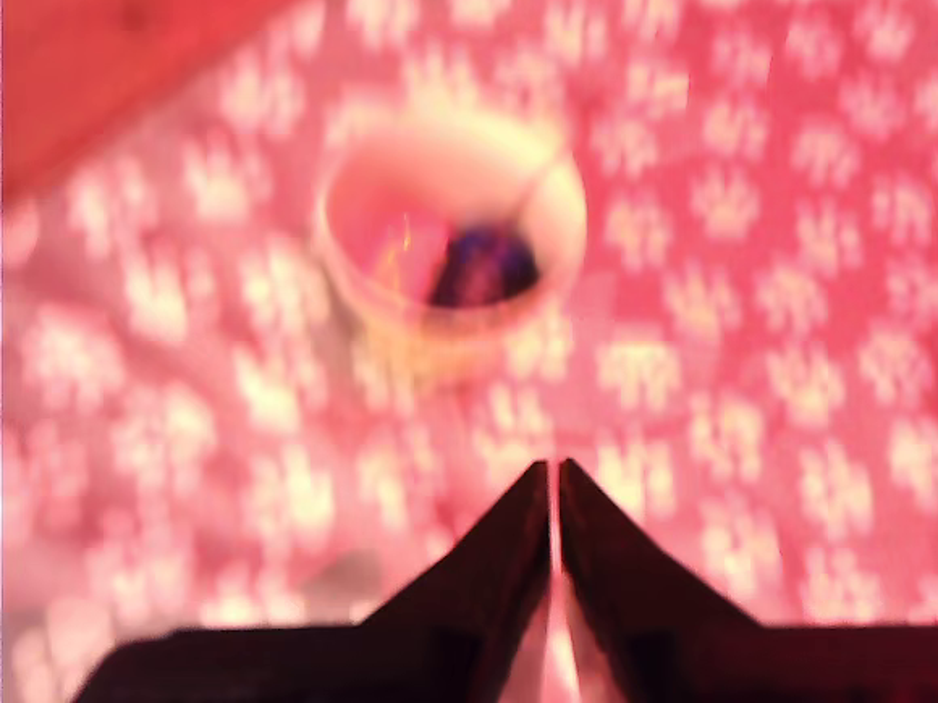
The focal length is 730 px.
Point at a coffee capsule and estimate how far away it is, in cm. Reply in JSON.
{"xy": [481, 265], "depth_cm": 26.7}
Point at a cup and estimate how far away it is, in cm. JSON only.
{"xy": [447, 244], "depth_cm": 28.4}
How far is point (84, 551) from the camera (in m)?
0.243
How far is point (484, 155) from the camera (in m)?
0.248
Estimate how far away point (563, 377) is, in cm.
29.3
